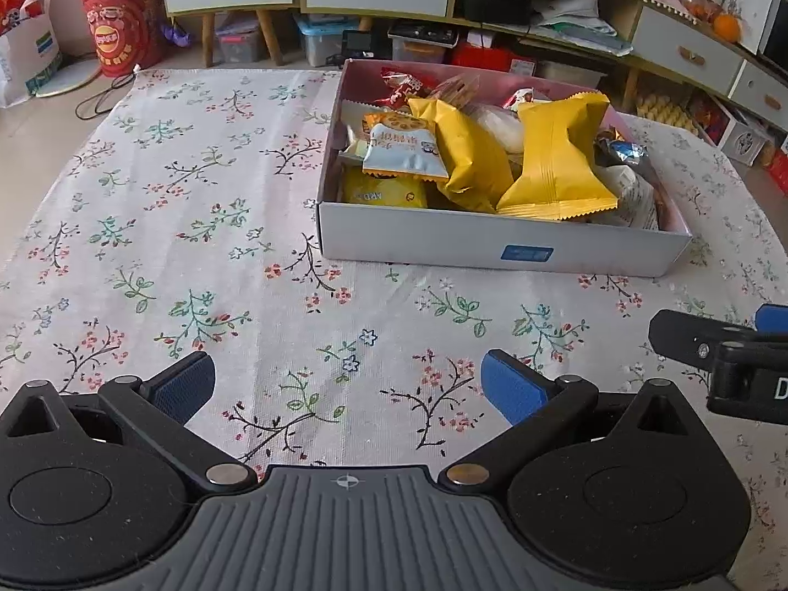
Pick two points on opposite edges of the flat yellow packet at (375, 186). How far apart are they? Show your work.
Physical size ≈ 5.4 cm
Edge pixels: (341, 183), (426, 191)
Apparent size = sqrt((426 - 341)^2 + (191 - 183)^2) = 85 px
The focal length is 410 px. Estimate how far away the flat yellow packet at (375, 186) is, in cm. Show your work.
Distance = focal length * physical size / apparent size = 410 * 5.4 / 85 = 26.0 cm
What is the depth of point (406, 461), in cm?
17.6
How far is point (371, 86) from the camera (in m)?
0.35
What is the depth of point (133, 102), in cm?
38.4
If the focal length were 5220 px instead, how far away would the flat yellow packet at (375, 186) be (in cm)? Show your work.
Distance = focal length * physical size / apparent size = 5220 * 5.4 / 85 = 331.6 cm
